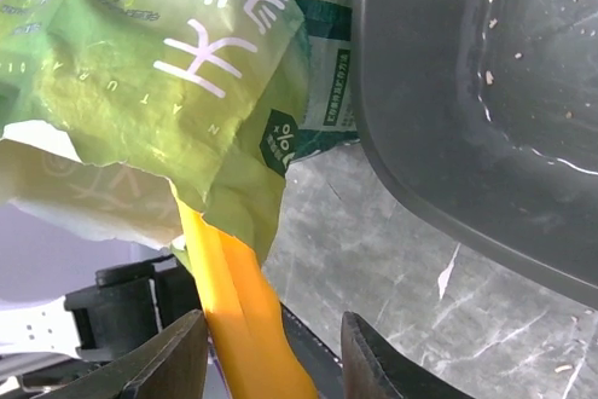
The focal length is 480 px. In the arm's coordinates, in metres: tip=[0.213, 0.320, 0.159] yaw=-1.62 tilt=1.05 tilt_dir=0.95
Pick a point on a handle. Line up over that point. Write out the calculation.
Handle: pixel (253, 374)
Going straight down, the gripper lands at: (274, 321)
Offset right in the picture ≈ 0.013 m, ignoring height (the point only appears left of the landing spot because of the viewpoint)
Offset up in the picture ≈ -0.006 m
Picture right, in the arm's axes = (cos(yaw), sin(yaw)) = (cos(-1.62), sin(-1.62)) = (-0.049, -0.999)
Picture up, in the arm's axes = (-sin(yaw), cos(yaw)) = (0.999, -0.049)
Move = offset right * picture right + offset up * picture up = 0.013 * (-0.049, -0.999) + (-0.006) * (0.999, -0.049) = (-0.007, -0.013) m
Goal = tip + move = (0.213, 0.320) + (-0.007, -0.013) = (0.206, 0.307) m
Distance to move = sqrt((-0.007)^2 + (-0.013)^2) = 0.015 m
Lined up to begin with (within 0.02 m)? 0.015 < 0.02, so yes
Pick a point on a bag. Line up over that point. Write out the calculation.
Bag: pixel (138, 84)
Going straight down, the gripper lands at: (274, 321)
Offset right in the picture ≈ -0.071 m
Offset up in the picture ≈ 0.069 m
Picture right, in the arm's axes = (cos(yaw), sin(yaw)) = (cos(-1.62), sin(-1.62)) = (-0.049, -0.999)
Picture up, in the arm's axes = (-sin(yaw), cos(yaw)) = (0.999, -0.049)
Move = offset right * picture right + offset up * picture up = -0.071 * (-0.049, -0.999) + 0.069 * (0.999, -0.049) = (0.072, 0.068) m
Goal = tip + move = (0.213, 0.320) + (0.072, 0.068) = (0.285, 0.388) m
Distance to move = sqrt(0.072^2 + 0.068^2) = 0.099 m
Lined up to begin with (within 0.02 m)? 0.099 >= 0.02, so no
